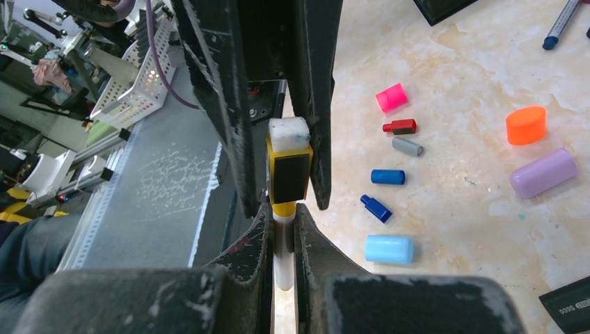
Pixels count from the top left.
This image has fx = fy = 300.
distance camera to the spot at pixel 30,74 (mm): 2941
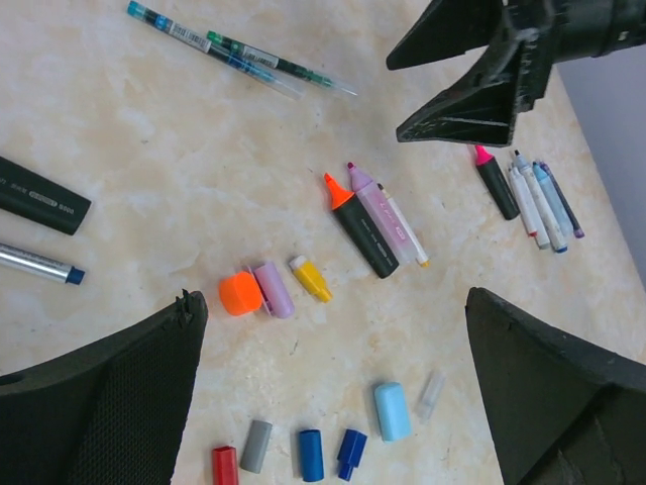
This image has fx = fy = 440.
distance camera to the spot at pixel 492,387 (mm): 121
